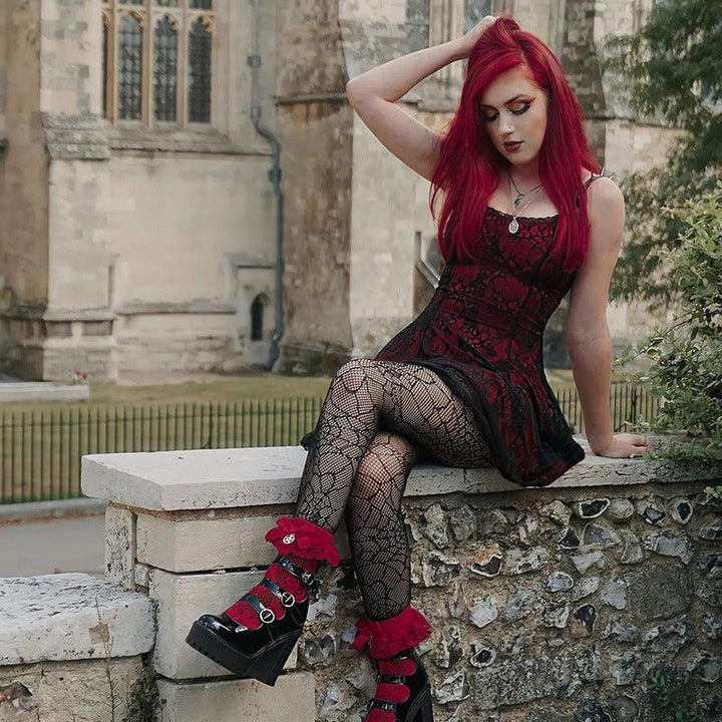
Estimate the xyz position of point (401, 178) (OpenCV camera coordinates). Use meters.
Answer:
(0.56, -2.51, 21.19)

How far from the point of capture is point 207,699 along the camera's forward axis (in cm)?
407

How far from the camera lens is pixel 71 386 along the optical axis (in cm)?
1828

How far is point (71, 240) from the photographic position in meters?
19.5

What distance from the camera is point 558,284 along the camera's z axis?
4559 mm

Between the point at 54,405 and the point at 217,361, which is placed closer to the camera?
the point at 54,405

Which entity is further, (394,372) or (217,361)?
(217,361)

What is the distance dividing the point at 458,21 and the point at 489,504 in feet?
63.8

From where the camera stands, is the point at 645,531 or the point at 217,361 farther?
the point at 217,361

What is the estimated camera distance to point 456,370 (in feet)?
14.2

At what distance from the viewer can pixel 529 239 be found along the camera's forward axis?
176 inches

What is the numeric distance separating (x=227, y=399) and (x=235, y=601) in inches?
570

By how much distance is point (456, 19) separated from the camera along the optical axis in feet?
75.6

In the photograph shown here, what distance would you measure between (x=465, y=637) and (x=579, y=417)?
40.2ft

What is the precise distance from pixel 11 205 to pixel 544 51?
1652 cm

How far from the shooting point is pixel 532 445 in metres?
4.40

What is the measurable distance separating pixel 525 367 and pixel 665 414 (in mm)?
913

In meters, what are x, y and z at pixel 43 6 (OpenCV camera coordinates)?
(-3.94, -4.40, 19.12)

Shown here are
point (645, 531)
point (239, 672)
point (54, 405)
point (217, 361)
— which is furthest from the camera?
point (217, 361)

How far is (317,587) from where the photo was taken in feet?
13.5

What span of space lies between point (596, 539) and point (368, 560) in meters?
0.93

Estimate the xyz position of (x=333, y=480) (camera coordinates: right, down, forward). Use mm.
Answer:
(-72, 313, 4016)

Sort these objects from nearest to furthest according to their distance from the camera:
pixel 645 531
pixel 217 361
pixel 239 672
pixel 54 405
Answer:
pixel 239 672
pixel 645 531
pixel 54 405
pixel 217 361
